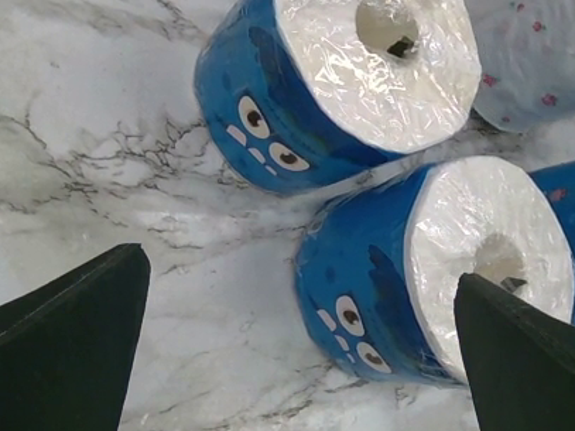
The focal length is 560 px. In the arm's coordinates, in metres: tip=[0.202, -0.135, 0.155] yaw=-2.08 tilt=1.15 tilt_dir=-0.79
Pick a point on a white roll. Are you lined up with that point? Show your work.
White roll: pixel (572, 38)
Where the gripper would land, going straight down: (149, 306)
Offset right in the picture ≈ 0.204 m
Offset up in the picture ≈ 0.153 m
Picture right, in the arm's axes = (cos(yaw), sin(yaw)) = (cos(-2.08), sin(-2.08)) = (-0.487, -0.873)
Picture up, in the arm's axes = (-sin(yaw), cos(yaw)) = (0.873, -0.487)
Move = offset right · picture right + offset up · picture up = 0.204 · (-0.487, -0.873) + 0.153 · (0.873, -0.487) = (0.034, -0.253) m
Goal = tip + move = (0.202, -0.135) + (0.034, -0.253) = (0.236, -0.388) m
Distance to move = √(0.034² + (-0.253)²) = 0.255 m
Lined up (within 0.02 m)? 0.255 ≥ 0.02, so no
